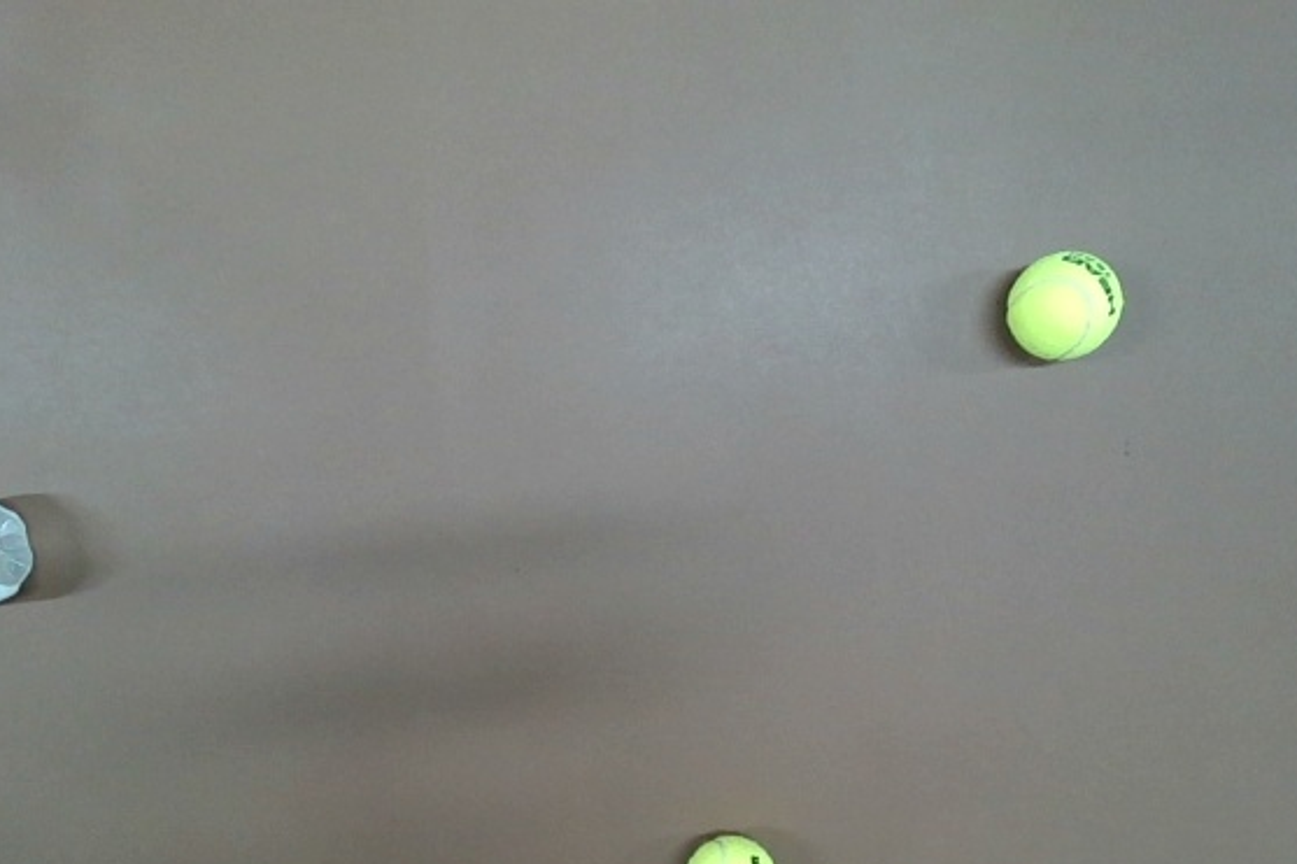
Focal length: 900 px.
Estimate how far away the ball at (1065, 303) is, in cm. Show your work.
Physical size ~ 6.5 cm
Edges: (1065, 252), (1065, 359)
Size in the image = 359 - 252 = 107 px
Depth = focal length * physical size / size in the image = 900 * 6.5 / 107 = 54.7 cm
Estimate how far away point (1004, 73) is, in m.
0.575
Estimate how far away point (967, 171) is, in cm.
58.7
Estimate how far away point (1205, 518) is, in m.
0.623
